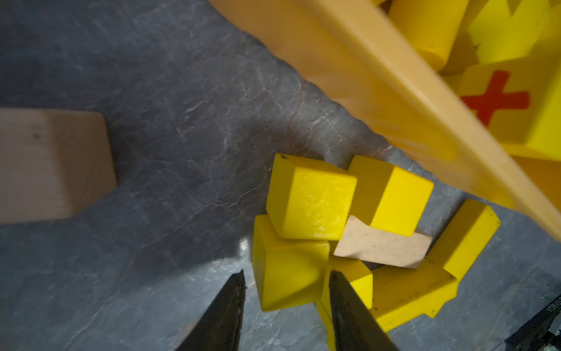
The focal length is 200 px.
Question: which direction should the robot hand go, and how much, to face the yellow wedge at column 285, row 282 straight on
(Unit: centimetres) Just the number. Use signs: + is right and down.
Answer: (0.1, -1.0)

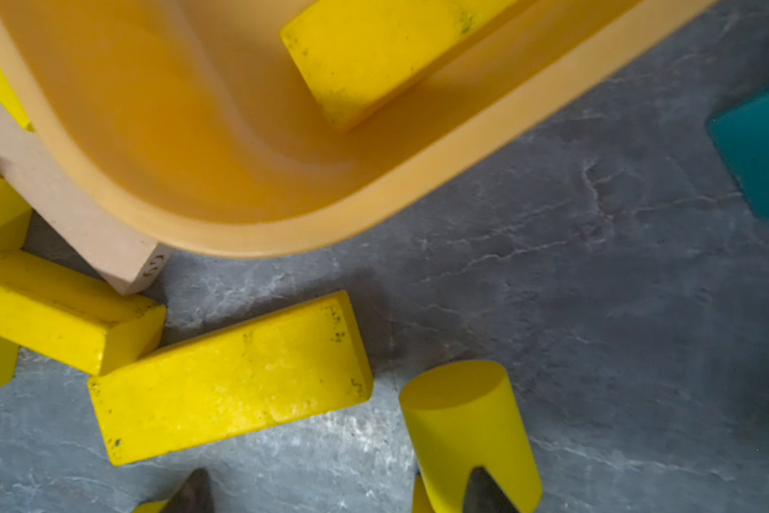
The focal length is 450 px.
Question: which direction should the robot hand go, and how much, to face the upright yellow cylinder at column 461, row 427 straight on
(Unit: centimetres) Just the number. Positive means right and down.
Answer: (3.0, -0.1)

